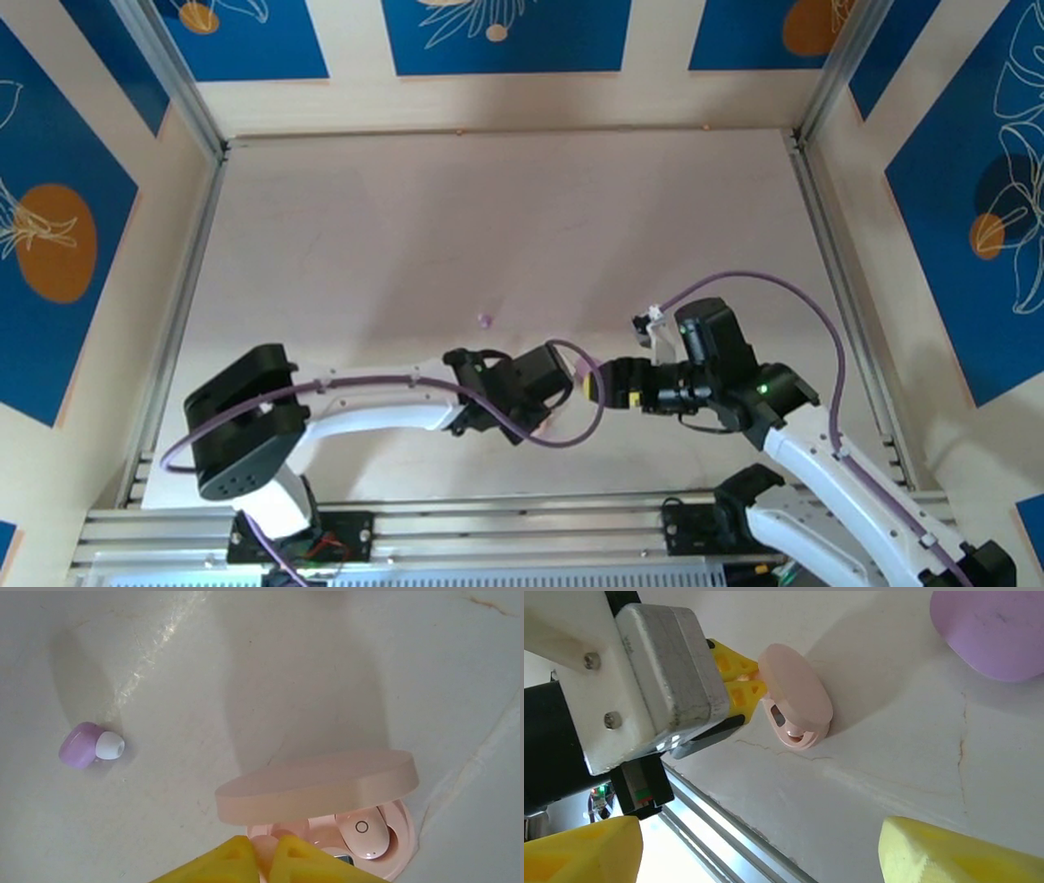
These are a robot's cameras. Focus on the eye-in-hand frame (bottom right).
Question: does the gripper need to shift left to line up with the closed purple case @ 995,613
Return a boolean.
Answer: False

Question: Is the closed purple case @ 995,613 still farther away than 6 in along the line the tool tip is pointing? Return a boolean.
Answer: False

